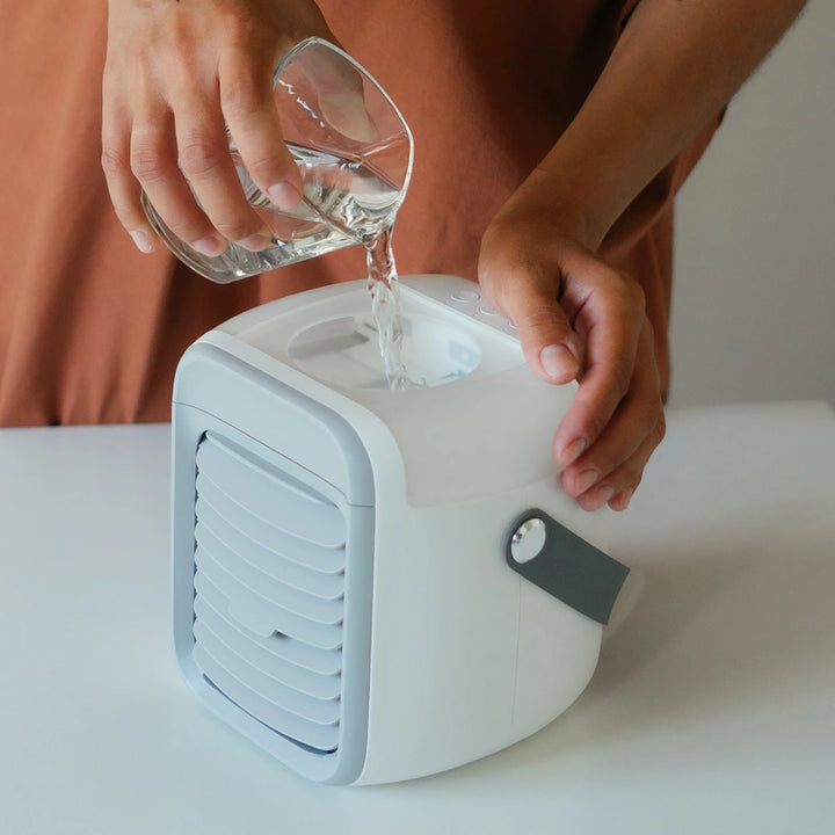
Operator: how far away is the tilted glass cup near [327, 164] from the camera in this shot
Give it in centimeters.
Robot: 78.7 centimeters
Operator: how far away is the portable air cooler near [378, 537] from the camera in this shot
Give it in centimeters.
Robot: 74.0 centimeters
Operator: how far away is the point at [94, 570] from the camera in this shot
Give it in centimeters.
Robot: 91.4 centimeters
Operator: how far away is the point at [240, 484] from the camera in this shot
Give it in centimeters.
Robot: 79.0 centimeters
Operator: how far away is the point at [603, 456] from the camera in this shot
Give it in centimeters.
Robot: 79.9 centimeters
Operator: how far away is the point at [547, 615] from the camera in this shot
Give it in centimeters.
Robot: 79.6 centimeters
